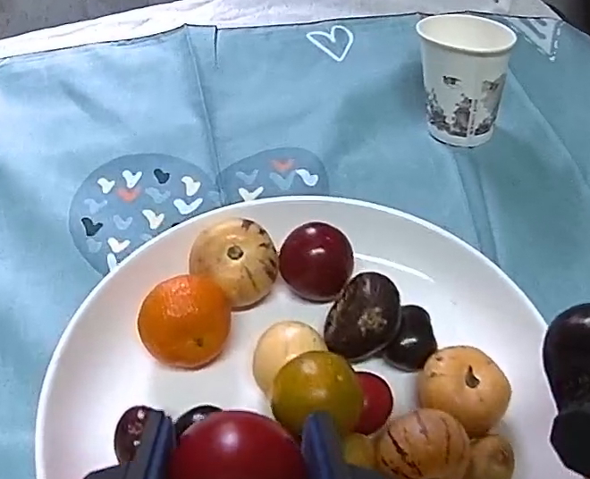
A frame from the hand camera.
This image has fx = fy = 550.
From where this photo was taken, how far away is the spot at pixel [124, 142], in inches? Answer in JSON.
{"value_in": 14.7}
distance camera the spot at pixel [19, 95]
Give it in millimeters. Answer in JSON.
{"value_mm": 405}
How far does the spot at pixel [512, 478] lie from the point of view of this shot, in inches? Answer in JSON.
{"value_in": 9.2}
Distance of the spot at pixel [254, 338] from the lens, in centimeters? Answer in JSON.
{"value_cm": 27.9}
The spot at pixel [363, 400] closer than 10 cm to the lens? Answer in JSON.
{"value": false}
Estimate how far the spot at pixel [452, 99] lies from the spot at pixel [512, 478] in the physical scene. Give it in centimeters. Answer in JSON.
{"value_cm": 24.8}
